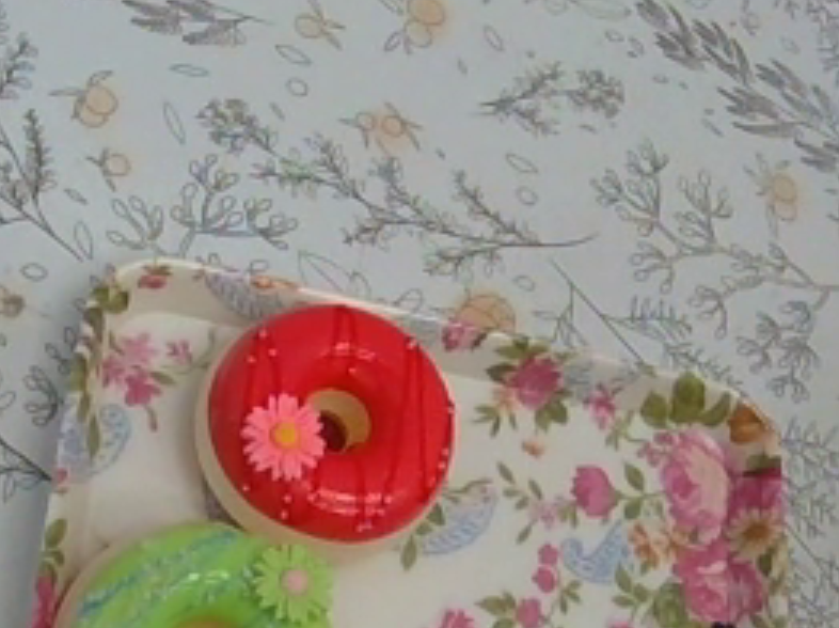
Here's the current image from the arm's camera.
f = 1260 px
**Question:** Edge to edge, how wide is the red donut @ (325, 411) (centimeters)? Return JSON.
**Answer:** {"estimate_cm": 6.5}

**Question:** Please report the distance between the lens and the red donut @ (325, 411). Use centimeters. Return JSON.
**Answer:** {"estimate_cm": 32.4}

